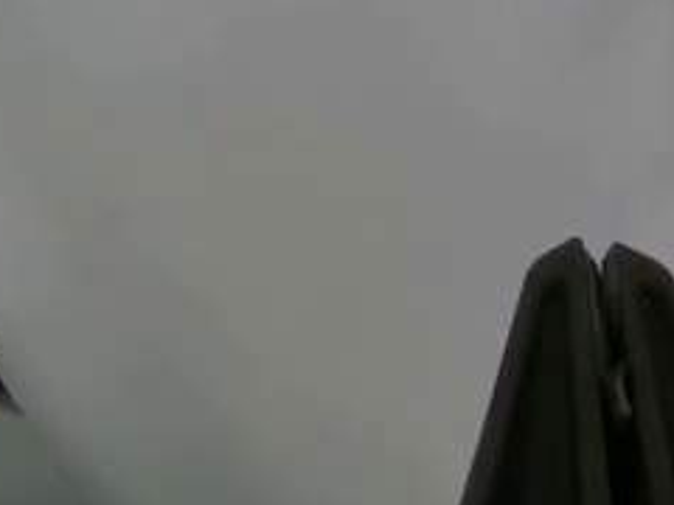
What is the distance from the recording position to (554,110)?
22.6cm

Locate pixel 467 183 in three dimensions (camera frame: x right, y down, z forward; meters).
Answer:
(0.038, -0.020, 0.256)

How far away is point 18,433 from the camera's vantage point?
52.0 centimetres

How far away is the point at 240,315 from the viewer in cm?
35.3

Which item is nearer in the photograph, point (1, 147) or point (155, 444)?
point (1, 147)

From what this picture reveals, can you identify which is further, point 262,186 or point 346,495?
point 346,495

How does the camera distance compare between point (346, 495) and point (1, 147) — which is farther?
point (346, 495)

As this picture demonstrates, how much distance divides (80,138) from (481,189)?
0.133 meters

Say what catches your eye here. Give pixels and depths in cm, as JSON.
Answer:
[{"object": "white cabinet door", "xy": [346, 130], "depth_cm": 26.1}]

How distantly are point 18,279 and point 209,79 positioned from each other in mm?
165

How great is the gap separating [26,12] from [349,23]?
0.099 metres

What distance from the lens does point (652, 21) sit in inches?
7.75

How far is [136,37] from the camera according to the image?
10.55 inches

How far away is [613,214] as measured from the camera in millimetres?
242

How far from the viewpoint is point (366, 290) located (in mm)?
312

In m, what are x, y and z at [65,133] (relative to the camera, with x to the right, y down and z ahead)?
(-0.081, -0.037, 0.312)

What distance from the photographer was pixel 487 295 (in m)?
0.288
